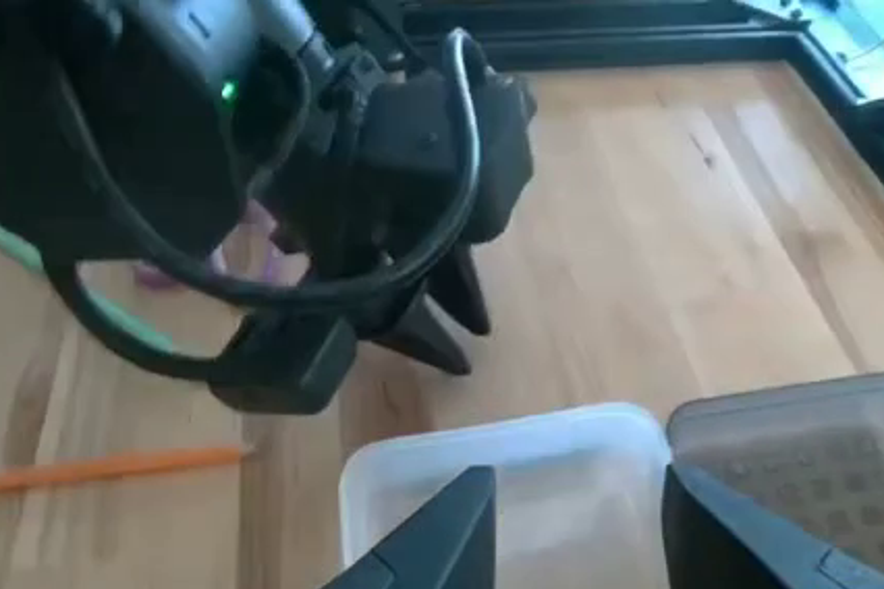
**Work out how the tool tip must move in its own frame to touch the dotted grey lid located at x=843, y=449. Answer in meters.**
0.146 to the right / 0.091 down / 0.193 forward

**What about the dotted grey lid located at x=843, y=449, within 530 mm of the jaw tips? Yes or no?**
yes

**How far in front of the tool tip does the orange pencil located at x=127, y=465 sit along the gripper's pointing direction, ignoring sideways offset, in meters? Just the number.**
0.165

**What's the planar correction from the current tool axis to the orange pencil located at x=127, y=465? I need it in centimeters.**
18.1 to the left / 8.5 down

